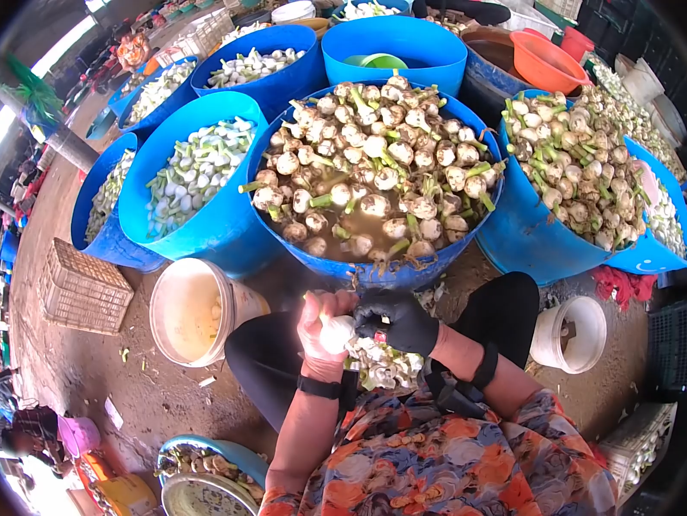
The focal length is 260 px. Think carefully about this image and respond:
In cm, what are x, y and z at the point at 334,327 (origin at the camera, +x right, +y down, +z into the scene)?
(-1.2, 8.9, 32.6)

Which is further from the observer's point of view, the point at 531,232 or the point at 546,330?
the point at 546,330

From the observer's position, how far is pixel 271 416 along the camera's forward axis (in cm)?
41.4

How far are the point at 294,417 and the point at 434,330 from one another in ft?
0.740

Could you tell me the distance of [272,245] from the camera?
2.739 feet

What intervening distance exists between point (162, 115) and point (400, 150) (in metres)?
1.019

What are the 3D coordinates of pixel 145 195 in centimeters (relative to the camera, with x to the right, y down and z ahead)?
(-70.2, -22.5, 71.8)

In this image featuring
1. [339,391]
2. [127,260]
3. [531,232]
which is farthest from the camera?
[127,260]

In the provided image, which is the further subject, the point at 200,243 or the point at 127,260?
the point at 127,260

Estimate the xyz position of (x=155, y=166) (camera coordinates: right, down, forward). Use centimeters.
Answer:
(-68.8, -33.8, 73.8)

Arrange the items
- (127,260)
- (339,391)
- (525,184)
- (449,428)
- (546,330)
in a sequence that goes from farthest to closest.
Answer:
1. (127,260)
2. (546,330)
3. (525,184)
4. (339,391)
5. (449,428)

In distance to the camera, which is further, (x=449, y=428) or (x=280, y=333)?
(x=280, y=333)

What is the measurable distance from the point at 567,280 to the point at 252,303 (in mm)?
1150

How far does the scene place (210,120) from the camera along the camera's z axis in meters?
0.803

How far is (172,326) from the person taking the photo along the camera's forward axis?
664 mm

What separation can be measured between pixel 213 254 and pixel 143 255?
516mm

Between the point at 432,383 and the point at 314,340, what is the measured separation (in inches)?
9.88

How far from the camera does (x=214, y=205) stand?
1.790 ft

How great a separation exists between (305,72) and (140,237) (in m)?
0.782

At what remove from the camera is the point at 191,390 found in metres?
0.834

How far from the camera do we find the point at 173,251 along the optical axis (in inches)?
23.38

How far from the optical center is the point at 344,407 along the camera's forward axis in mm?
365

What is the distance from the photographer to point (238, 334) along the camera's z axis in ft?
1.436
